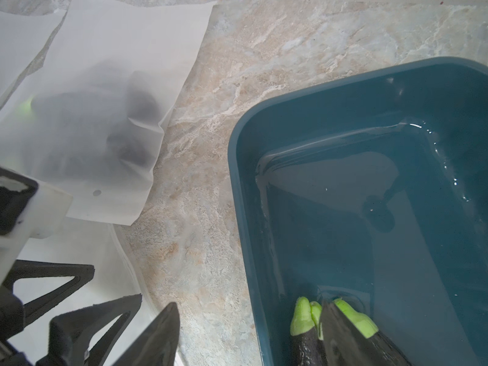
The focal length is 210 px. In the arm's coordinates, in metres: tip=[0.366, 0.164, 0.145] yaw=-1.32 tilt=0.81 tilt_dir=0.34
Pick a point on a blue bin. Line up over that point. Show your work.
Blue bin: at (391, 168)
Going straight down, the gripper lands at: (259, 297)
Offset right in the picture ≈ 0.147 m
Offset up in the picture ≈ 0.119 m
Picture right, in the arm's axes = (cos(yaw), sin(yaw)) = (cos(-1.32), sin(-1.32)) = (0.248, -0.969)
Picture up, in the arm's axes = (-sin(yaw), cos(yaw)) = (0.969, 0.248)
Move = offset right * picture right + offset up * picture up = 0.147 * (0.248, -0.969) + 0.119 * (0.969, 0.248) = (0.152, -0.113) m
Target = tip + move = (0.366, 0.164) + (0.152, -0.113) = (0.518, 0.051) m
Length of the move = sqrt(0.152^2 + (-0.113)^2) = 0.189 m
Lined up before the move (within 0.02 m)? 0.189 >= 0.02, so no
